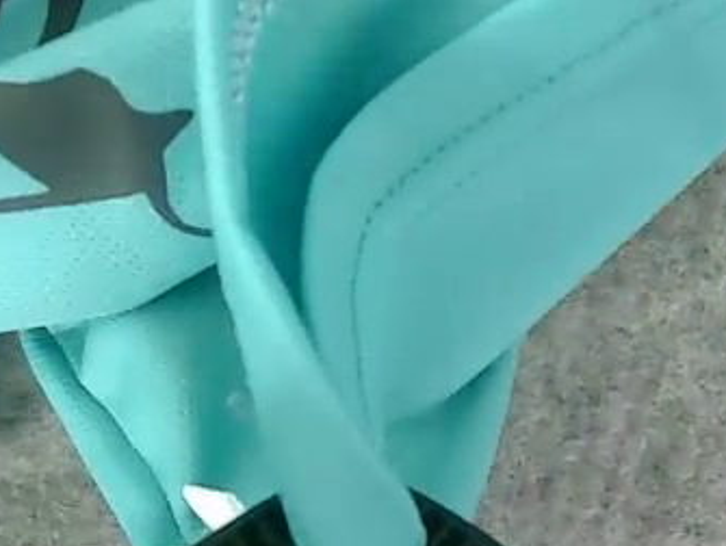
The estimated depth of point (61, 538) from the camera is 8.8in.
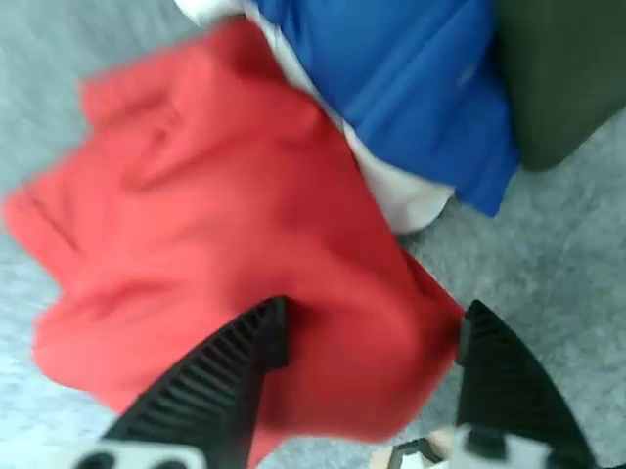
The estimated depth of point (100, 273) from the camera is 6.3in.
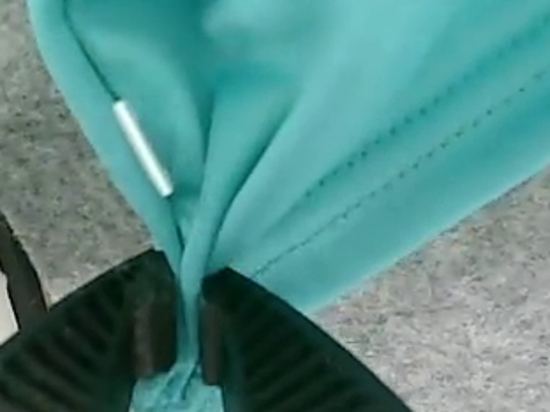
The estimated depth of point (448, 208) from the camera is 5.5in.
